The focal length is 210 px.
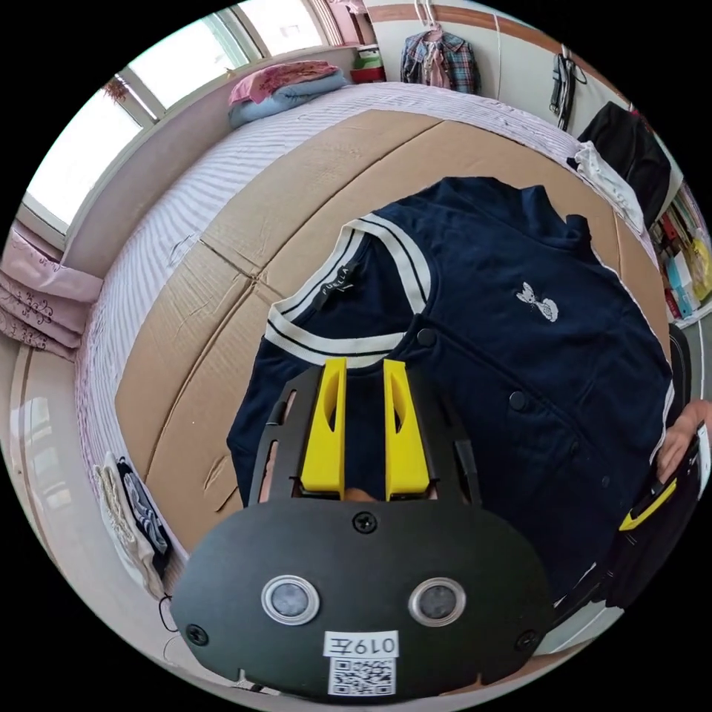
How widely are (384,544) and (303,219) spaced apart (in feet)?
1.213

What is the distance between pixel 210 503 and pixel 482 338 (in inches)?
16.12

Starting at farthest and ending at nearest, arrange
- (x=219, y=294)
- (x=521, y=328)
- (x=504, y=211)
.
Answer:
(x=219, y=294) → (x=504, y=211) → (x=521, y=328)

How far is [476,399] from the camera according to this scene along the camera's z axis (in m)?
0.177

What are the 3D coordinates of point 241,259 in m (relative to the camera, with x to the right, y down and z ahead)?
(-0.191, -0.164, 0.283)

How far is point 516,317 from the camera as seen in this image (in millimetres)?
182

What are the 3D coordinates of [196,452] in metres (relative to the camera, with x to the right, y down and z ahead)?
(-0.241, 0.135, 0.233)

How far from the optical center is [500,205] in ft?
0.680

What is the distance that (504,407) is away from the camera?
169 millimetres

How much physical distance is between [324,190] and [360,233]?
0.491 feet

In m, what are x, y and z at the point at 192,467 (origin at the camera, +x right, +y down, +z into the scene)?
(-0.253, 0.161, 0.229)

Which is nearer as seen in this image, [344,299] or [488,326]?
[488,326]

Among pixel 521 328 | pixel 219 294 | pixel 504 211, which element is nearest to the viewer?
pixel 521 328

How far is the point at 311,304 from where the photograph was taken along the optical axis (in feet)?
0.762

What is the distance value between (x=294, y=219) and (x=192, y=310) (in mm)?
228

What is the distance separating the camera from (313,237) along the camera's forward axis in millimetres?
265

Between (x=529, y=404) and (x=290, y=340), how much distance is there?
0.261m

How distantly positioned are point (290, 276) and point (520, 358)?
0.949 ft

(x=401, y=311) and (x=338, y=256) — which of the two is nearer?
(x=401, y=311)

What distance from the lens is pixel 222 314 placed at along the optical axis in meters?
0.267

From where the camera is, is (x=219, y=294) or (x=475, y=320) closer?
(x=475, y=320)

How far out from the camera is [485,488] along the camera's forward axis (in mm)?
159

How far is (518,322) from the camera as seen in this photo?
181 mm
